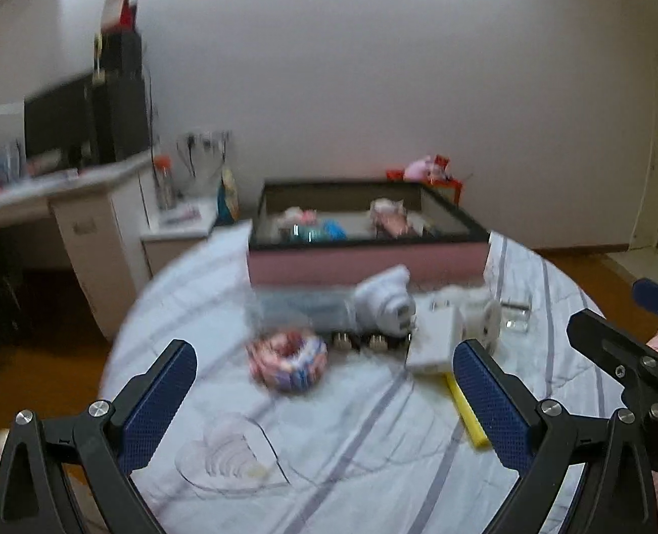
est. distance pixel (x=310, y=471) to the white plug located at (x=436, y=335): 13.7 cm
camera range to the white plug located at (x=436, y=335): 23.0 cm
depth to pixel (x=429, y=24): 111.9 cm
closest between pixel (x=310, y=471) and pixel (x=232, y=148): pixel (x=310, y=471)
